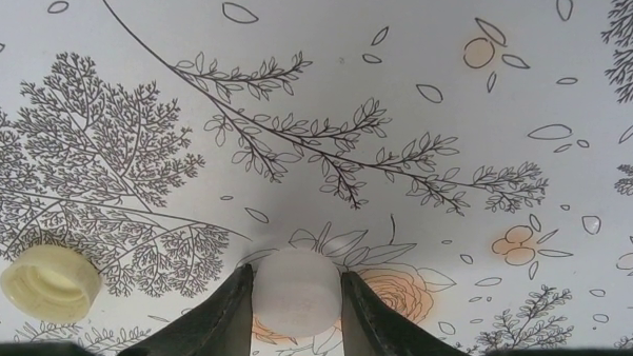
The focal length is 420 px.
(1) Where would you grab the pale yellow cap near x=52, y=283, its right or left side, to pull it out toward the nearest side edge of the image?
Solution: left
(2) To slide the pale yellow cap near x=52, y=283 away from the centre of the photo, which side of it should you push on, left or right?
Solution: right
